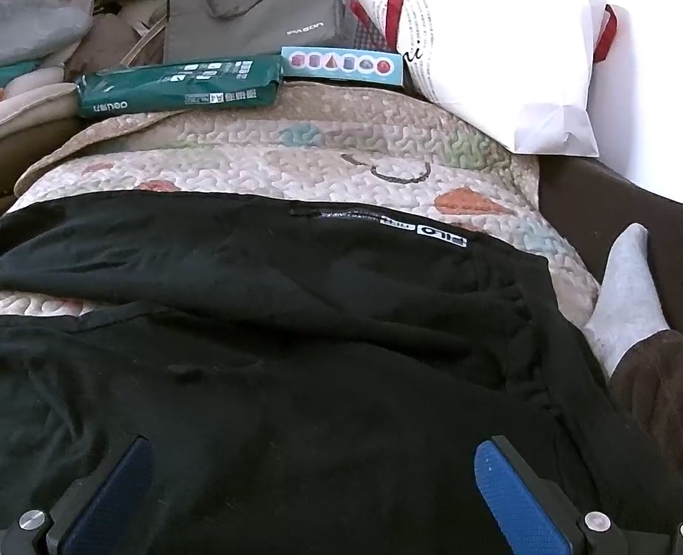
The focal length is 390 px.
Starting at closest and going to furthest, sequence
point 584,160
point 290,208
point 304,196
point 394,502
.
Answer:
1. point 394,502
2. point 290,208
3. point 304,196
4. point 584,160

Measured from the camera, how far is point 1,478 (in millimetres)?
117

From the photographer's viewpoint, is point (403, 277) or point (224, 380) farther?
point (403, 277)

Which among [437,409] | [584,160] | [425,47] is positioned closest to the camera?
[437,409]

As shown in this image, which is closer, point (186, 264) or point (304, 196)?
point (186, 264)

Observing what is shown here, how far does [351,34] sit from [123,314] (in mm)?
626

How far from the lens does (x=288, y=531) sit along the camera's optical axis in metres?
0.139

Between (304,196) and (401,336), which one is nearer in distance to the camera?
(401,336)

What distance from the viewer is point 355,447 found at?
0.576 ft

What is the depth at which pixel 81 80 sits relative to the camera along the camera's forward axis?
0.465 metres

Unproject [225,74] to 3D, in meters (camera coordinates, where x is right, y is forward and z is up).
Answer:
(-0.164, 0.504, 0.305)

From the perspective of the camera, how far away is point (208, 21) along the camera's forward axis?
64.9 centimetres

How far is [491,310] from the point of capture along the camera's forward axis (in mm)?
246

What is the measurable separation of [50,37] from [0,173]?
1.103 ft

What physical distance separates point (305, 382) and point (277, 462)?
4.9 centimetres

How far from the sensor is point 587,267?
40.1 cm

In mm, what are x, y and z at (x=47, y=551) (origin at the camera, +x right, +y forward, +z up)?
(-59, 47, -54)

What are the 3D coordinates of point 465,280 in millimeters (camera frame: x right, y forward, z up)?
(95, 288, -1)

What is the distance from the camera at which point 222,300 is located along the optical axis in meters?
0.224

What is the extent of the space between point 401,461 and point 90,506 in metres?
0.144

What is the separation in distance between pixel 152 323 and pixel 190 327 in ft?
0.076

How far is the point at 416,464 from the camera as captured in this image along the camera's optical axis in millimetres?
170

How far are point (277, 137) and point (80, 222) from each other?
1.034 feet
